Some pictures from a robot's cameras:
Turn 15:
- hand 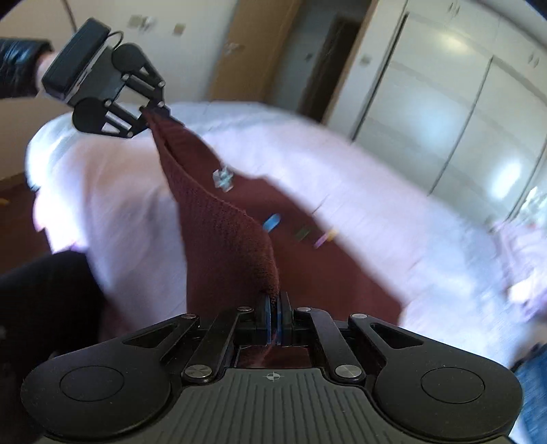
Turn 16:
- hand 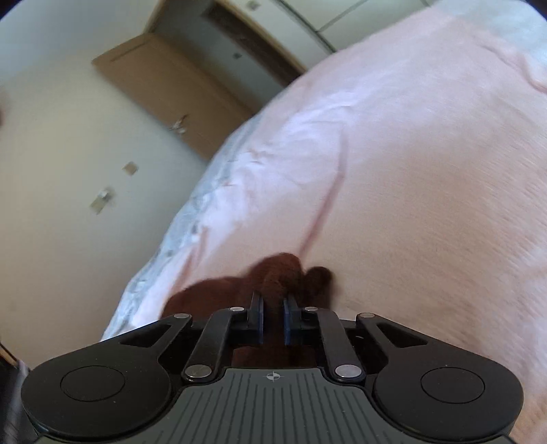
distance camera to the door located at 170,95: 1.89 m
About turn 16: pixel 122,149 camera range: 1.67 m
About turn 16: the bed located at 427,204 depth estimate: 0.22 m
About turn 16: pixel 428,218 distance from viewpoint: 0.21 m
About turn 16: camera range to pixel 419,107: 0.32 m
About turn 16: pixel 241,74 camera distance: 2.78 m
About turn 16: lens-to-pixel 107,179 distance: 1.56 m
